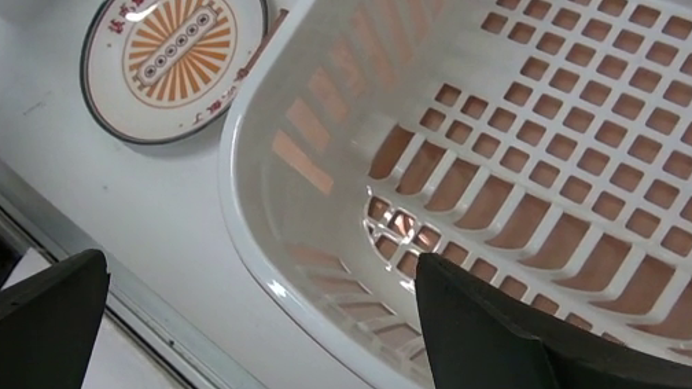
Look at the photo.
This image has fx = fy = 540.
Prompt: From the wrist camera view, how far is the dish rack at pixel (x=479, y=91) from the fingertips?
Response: 30.5 cm

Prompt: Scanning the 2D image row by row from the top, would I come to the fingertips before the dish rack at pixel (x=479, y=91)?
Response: no

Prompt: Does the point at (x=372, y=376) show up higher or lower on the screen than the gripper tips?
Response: lower

